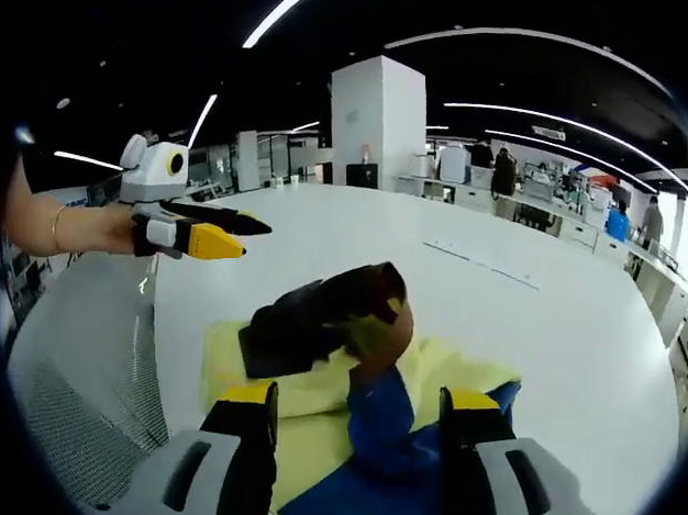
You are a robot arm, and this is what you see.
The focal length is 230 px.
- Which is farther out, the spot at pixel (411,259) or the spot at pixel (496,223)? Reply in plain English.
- For the spot at pixel (411,259) versus the spot at pixel (496,223), the deeper object is the spot at pixel (496,223).
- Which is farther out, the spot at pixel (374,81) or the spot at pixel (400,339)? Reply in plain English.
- For the spot at pixel (374,81) versus the spot at pixel (400,339), the deeper object is the spot at pixel (374,81).
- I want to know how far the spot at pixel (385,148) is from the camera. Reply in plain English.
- From the viewpoint of this photo, the spot at pixel (385,148) is 2.70 m away.
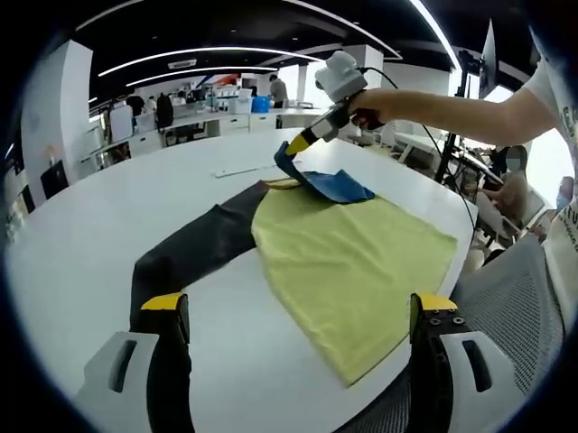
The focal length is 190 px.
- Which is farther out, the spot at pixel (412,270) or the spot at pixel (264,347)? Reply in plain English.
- For the spot at pixel (412,270) versus the spot at pixel (264,347), the deeper object is the spot at pixel (412,270).
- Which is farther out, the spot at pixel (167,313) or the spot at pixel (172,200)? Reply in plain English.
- For the spot at pixel (167,313) versus the spot at pixel (172,200), the deeper object is the spot at pixel (172,200).
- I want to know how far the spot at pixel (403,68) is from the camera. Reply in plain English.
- From the viewpoint of this photo, the spot at pixel (403,68) is 3.28 m away.
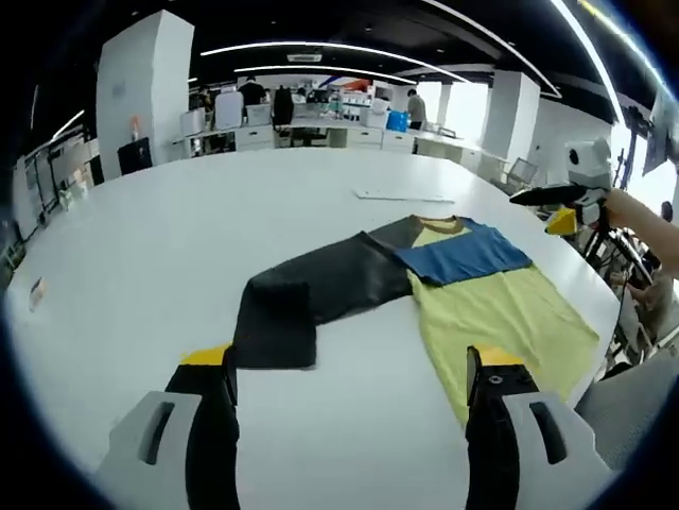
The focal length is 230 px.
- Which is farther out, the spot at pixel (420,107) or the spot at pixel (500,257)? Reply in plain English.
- For the spot at pixel (420,107) versus the spot at pixel (500,257), the deeper object is the spot at pixel (420,107).
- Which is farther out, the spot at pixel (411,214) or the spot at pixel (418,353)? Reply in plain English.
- For the spot at pixel (411,214) versus the spot at pixel (418,353), the deeper object is the spot at pixel (411,214).
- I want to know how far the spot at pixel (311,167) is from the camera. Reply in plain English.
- From the viewpoint of this photo, the spot at pixel (311,167) is 0.70 m away.
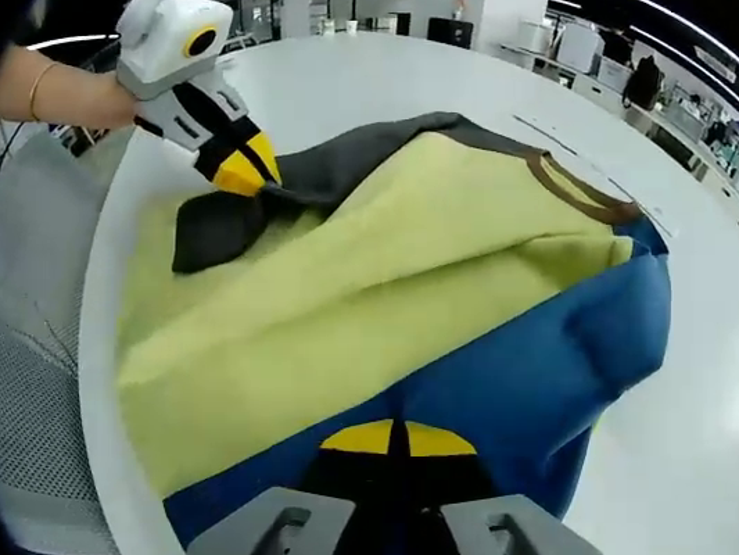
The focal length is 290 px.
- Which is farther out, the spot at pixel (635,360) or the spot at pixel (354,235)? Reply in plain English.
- For the spot at pixel (635,360) versus the spot at pixel (354,235), the deeper object is the spot at pixel (354,235).
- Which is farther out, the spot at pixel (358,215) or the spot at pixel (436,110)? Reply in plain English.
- For the spot at pixel (358,215) versus the spot at pixel (436,110), the deeper object is the spot at pixel (436,110).
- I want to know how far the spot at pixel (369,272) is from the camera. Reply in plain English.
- From the viewpoint of this photo, the spot at pixel (369,272) is 0.16 m away.
